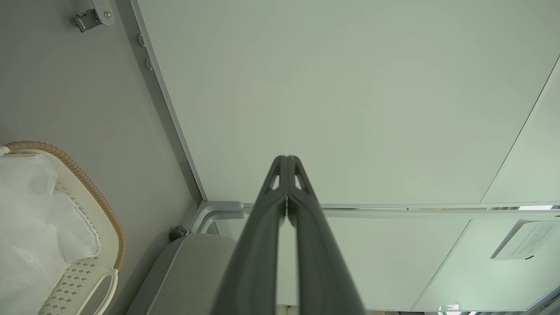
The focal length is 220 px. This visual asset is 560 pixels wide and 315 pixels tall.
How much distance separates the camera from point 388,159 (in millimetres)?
740

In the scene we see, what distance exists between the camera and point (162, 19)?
0.547 m

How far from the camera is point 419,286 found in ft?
3.865

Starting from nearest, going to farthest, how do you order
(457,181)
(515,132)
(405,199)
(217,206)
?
(515,132), (457,181), (405,199), (217,206)

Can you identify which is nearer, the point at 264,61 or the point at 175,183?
the point at 264,61

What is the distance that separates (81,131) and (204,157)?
0.377m

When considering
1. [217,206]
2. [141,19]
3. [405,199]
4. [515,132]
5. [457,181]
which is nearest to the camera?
[141,19]

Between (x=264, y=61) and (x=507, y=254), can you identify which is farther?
(x=507, y=254)

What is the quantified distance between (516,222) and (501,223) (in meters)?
0.057

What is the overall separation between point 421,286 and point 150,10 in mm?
1736

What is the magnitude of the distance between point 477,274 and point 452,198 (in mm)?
665

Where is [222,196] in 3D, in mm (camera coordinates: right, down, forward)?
(-246, 198, 913)

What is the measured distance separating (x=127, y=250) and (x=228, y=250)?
287 mm

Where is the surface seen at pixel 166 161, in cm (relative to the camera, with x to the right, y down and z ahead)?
(-42.0, 4.1, 78.0)

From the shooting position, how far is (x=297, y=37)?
550mm

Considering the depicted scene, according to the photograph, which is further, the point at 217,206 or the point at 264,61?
the point at 217,206

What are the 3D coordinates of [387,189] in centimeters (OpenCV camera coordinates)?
(41.5, 15.0, 82.2)

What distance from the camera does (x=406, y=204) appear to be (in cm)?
86.2

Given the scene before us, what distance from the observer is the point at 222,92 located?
651 millimetres

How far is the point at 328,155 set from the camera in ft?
2.476

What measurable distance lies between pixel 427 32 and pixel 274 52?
382 mm

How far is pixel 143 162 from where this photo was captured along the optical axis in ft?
2.190

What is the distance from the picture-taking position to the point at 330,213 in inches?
35.74
